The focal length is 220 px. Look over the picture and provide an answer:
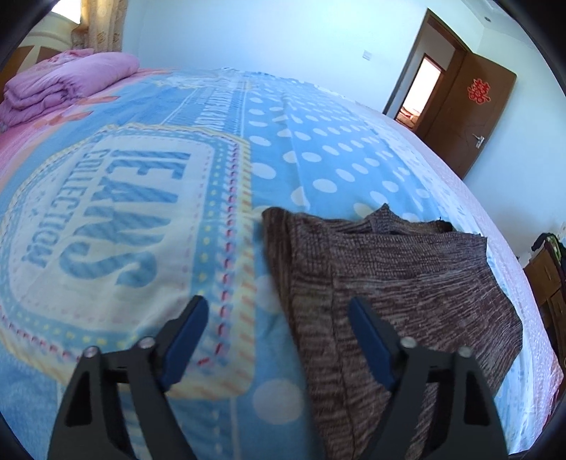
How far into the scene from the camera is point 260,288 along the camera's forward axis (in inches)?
5.69

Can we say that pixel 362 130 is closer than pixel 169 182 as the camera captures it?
No

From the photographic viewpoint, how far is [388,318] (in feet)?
0.478

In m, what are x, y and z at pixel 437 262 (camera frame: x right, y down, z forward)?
(0.192, 0.025, 0.204)

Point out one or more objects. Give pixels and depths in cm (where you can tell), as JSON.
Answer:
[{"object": "brown door", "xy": [470, 105]}, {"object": "brown knitted garment", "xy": [389, 283], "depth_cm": 17.1}, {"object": "wooden cabinet", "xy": [548, 283]}, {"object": "blue polka-dot bedspread", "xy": [318, 159], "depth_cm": 30.0}]

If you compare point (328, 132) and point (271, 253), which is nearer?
point (271, 253)

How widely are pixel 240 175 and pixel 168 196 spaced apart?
0.259 feet

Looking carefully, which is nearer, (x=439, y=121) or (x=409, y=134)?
(x=409, y=134)

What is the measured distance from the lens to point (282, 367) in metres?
0.113

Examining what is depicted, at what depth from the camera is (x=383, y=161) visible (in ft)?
1.235

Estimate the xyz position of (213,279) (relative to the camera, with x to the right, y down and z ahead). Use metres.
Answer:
(-0.042, 0.026, 0.139)

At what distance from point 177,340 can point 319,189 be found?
8.67 inches

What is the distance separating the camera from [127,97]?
0.326 meters

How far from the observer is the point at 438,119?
70.01 inches

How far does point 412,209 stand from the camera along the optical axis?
0.286 metres

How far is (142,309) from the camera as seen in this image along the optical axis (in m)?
0.110

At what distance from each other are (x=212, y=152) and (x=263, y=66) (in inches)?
72.81

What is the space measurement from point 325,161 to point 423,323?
9.95 inches
